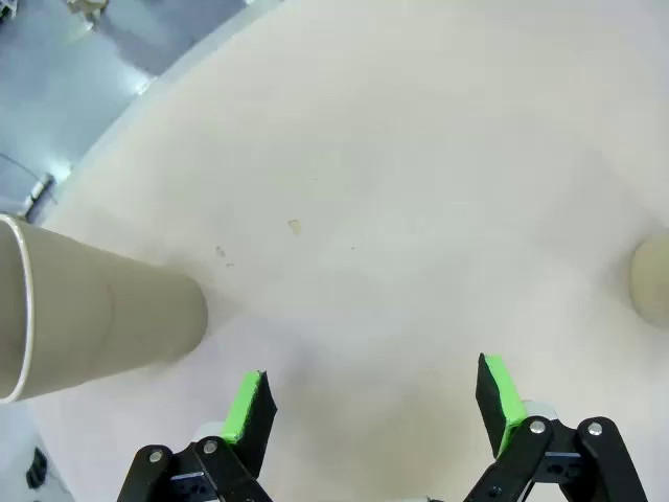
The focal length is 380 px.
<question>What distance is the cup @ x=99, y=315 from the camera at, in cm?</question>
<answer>It's about 14.9cm away.</answer>
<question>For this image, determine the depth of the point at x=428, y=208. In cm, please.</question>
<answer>Close to 24.1cm.</answer>
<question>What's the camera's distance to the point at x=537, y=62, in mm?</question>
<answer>Depth: 239mm.</answer>
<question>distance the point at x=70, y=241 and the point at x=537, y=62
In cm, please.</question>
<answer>Just about 33.1cm.</answer>
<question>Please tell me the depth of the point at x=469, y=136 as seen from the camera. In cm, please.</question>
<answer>24.2cm.</answer>
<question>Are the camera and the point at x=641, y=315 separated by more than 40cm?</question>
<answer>No.</answer>
